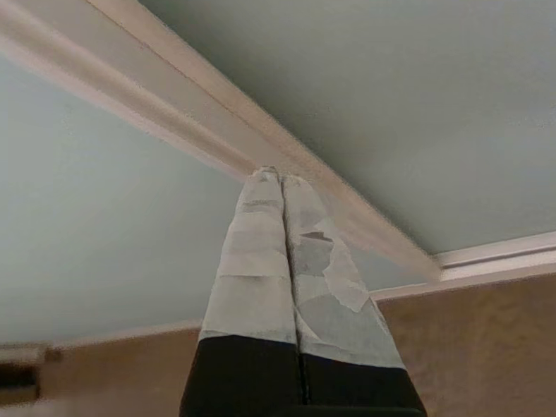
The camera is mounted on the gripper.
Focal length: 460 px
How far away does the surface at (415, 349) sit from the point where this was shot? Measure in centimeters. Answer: 83.8 cm.
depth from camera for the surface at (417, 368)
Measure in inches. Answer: 32.7 in or so.
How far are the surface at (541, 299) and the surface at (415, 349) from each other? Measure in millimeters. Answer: Straight line: 220 mm.
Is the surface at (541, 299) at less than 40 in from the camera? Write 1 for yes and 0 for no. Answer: 1
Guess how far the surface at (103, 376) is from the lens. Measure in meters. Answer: The camera is 1.082 m from the surface at (103, 376).
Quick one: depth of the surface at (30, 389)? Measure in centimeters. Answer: I'd say 114.1 cm.
